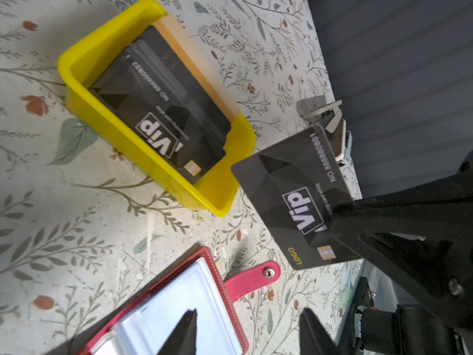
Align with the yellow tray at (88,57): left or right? left
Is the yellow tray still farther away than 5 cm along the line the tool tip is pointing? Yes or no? yes
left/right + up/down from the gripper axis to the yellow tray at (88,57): left: 8.6 cm, up: 8.9 cm
